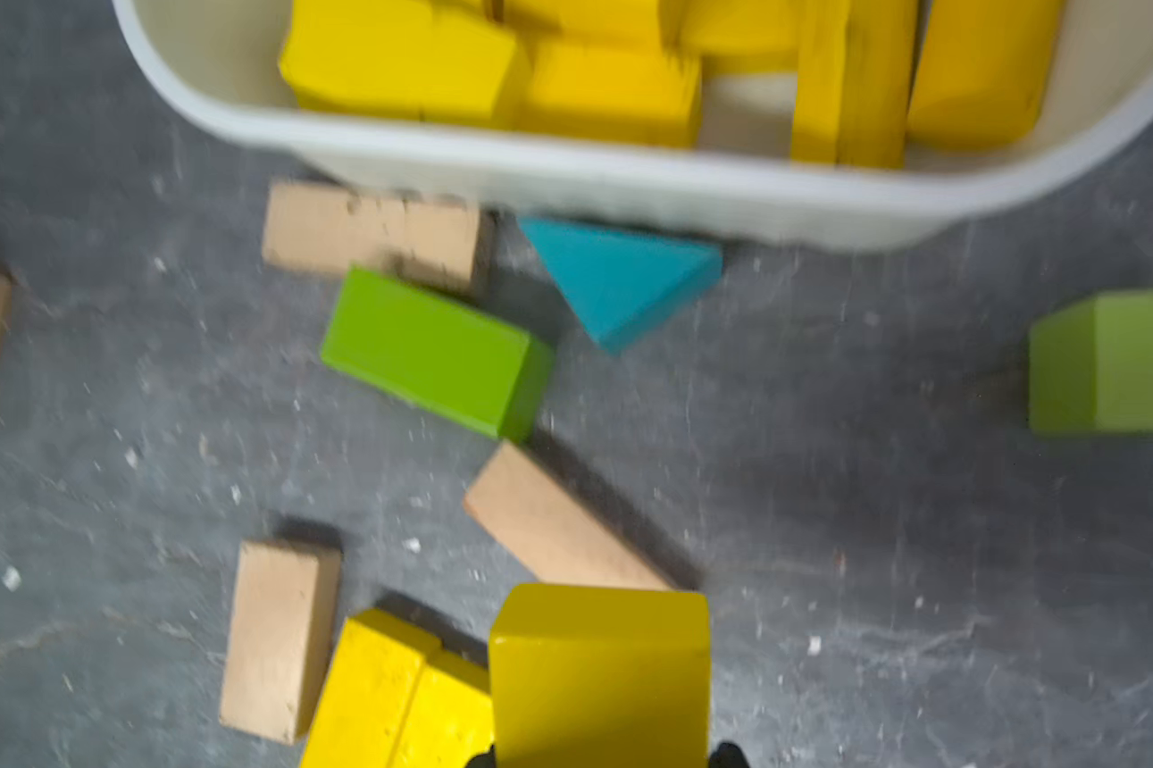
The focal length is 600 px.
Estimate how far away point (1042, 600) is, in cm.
17.1
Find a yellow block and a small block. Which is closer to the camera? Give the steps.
Yellow block: at (601, 659), depth ≈ 7.9 cm
Small block: at (286, 577), depth ≈ 19.9 cm
Comparison: 7.9 < 19.9
Closer to the camera: yellow block
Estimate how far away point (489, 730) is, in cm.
18.5
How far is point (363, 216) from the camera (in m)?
0.193
